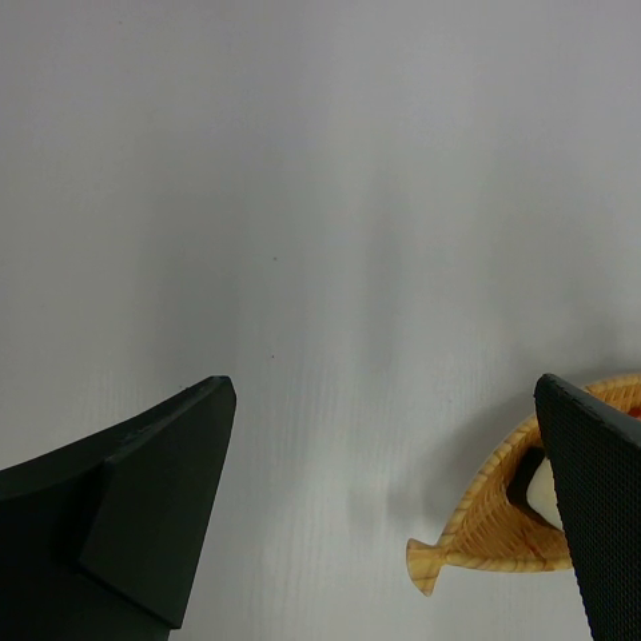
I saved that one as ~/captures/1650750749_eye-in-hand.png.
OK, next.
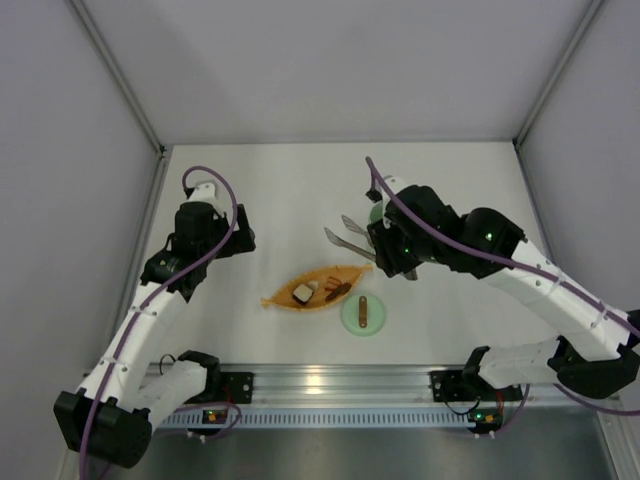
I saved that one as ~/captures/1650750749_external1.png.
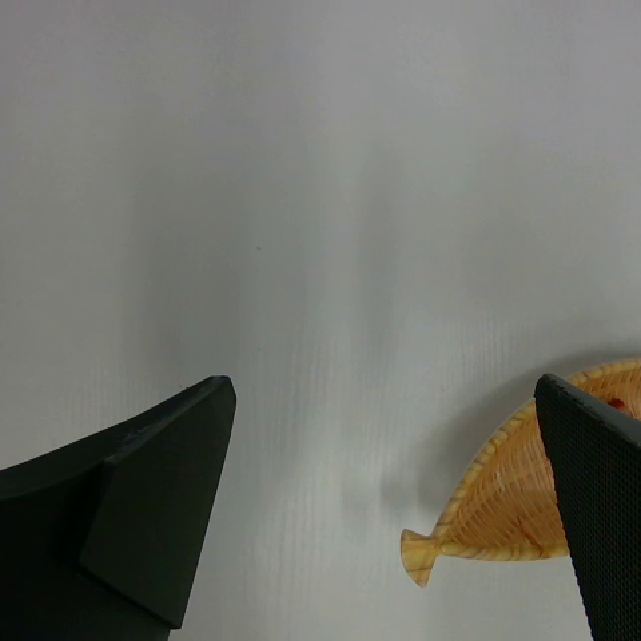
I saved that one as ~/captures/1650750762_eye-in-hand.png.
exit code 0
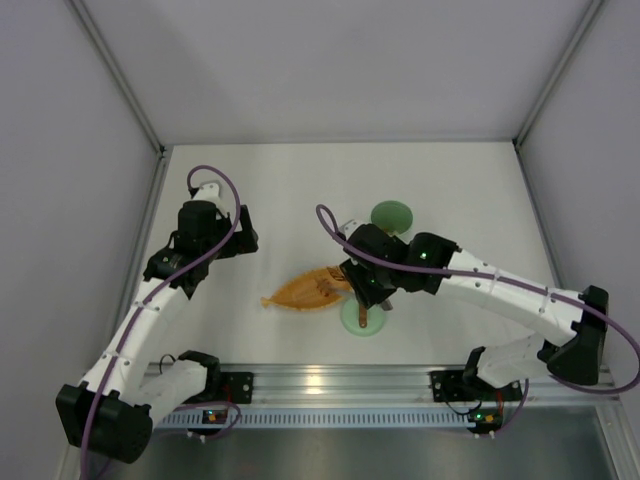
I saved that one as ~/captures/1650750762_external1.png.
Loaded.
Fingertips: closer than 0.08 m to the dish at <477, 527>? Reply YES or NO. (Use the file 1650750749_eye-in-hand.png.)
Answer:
NO.
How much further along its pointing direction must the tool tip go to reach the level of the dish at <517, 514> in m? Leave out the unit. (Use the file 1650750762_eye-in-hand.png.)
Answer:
0.036
